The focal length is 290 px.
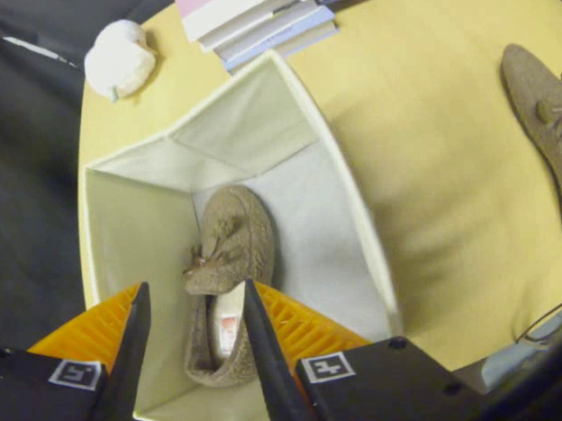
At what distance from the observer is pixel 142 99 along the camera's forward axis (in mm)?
434

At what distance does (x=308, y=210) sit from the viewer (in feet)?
0.921

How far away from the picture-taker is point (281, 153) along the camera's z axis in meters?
0.271

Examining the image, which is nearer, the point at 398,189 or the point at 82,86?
the point at 398,189

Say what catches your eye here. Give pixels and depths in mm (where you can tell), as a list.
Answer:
- open storage box [327,144]
- yellow table [424,113]: 274 mm

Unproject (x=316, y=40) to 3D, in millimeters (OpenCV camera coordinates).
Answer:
(62, -243, 321)

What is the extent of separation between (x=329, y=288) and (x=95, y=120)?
554 mm

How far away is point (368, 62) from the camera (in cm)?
30.1

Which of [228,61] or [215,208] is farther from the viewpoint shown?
[228,61]

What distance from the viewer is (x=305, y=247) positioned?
0.280 m

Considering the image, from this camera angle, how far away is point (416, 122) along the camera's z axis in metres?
0.277

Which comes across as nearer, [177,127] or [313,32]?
[177,127]

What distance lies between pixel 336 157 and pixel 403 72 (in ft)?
0.810

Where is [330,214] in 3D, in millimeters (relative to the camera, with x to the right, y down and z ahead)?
(47, 5, 274)

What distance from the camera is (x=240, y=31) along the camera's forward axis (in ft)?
0.927

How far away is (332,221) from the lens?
27.2 cm

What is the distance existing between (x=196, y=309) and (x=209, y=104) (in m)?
0.215

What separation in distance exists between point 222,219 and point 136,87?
340 millimetres
